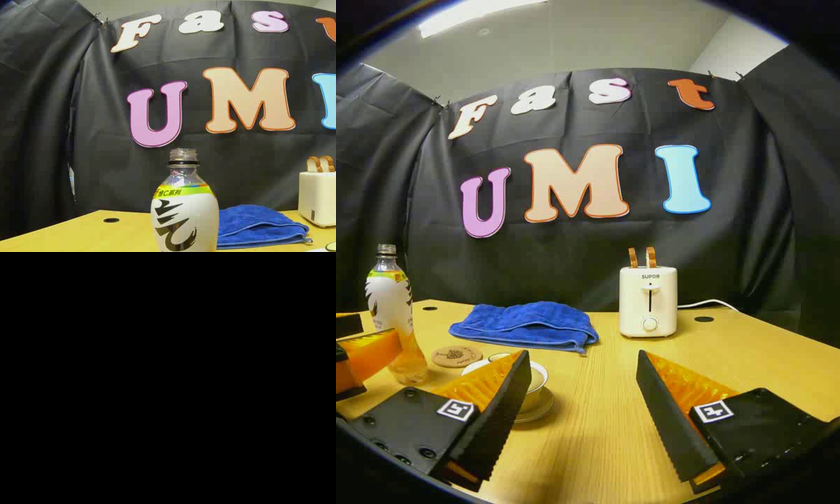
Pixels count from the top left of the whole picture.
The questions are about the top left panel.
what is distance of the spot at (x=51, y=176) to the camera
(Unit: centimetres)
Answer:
79.8 cm.
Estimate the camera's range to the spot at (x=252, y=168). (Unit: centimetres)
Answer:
62.9 cm.
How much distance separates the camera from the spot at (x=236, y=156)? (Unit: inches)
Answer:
25.9 in.
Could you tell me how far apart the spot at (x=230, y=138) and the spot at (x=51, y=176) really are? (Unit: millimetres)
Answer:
806 mm.
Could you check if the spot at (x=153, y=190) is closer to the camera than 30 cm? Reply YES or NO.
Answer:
NO.
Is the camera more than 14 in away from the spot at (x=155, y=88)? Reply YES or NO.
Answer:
YES.
